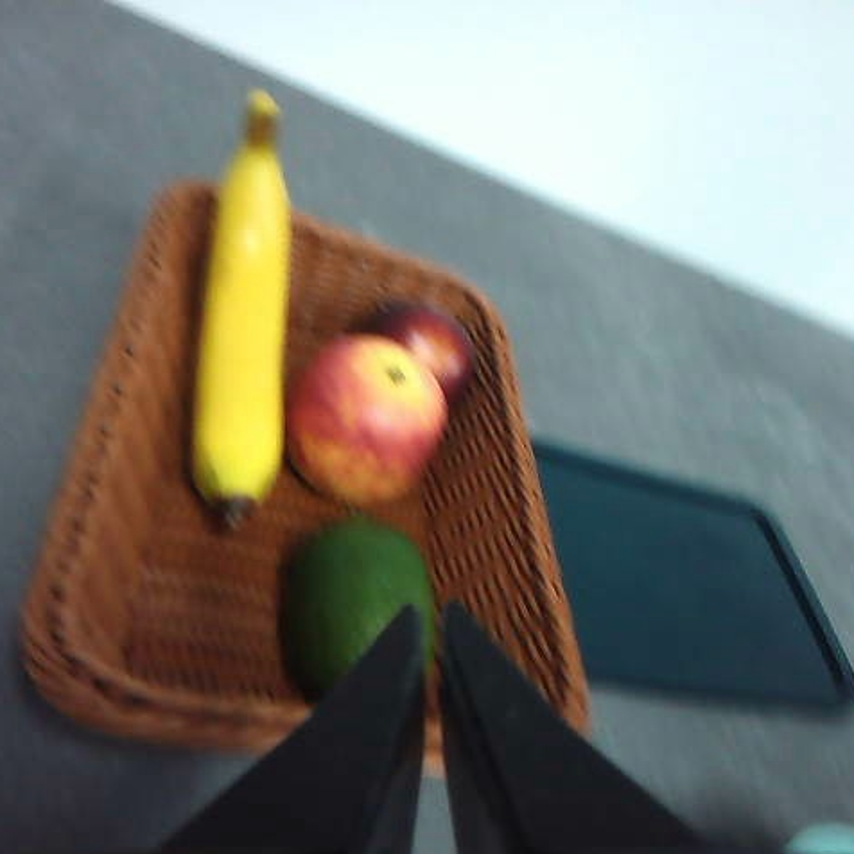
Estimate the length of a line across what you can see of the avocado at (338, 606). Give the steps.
Actual span ≈ 6.2 cm
Opposite edges: (280, 627), (430, 575)
Apparent span = √((430 − 280)² + (627 − 575)²) = 159 px
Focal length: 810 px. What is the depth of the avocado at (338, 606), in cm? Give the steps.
Distance from the camera = focal length × actual span ÷ apparent span = 810 × 6.2 ÷ 159 = 31.6 cm
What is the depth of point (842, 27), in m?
0.70
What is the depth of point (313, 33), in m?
0.66
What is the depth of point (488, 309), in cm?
45.8
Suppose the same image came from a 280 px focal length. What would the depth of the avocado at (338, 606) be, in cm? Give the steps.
Distance from the camera = focal length × actual span ÷ apparent span = 280 × 6.2 ÷ 159 = 10.9 cm
